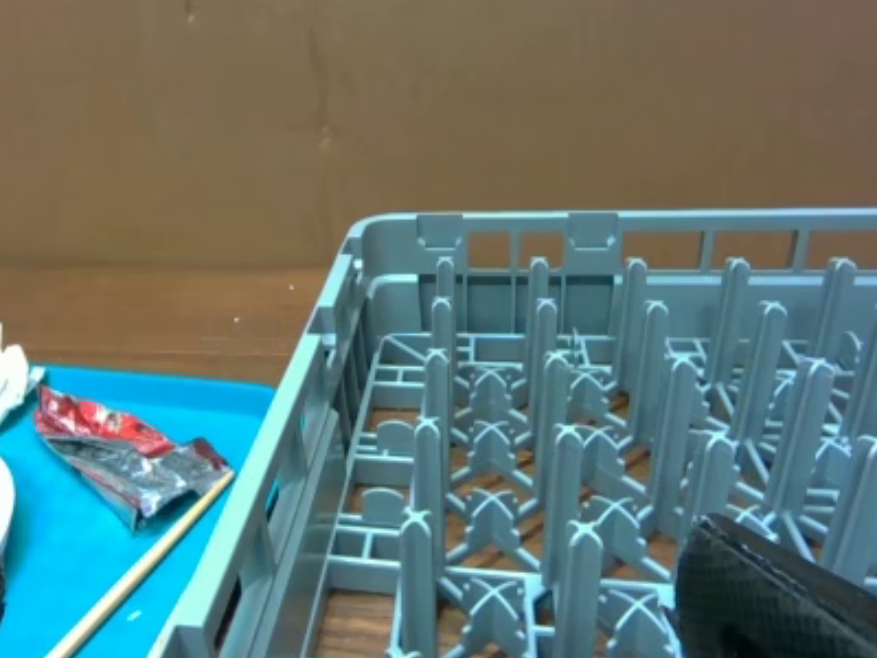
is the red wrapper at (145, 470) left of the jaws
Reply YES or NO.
YES
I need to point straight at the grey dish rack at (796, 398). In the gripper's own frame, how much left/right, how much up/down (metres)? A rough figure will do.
right 0.19 m; down 0.09 m
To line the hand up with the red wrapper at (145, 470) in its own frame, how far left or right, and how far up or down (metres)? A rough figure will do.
left 0.10 m; down 0.17 m
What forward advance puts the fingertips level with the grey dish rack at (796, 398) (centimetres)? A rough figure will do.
18 cm
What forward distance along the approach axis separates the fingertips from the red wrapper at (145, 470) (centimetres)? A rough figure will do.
23 cm
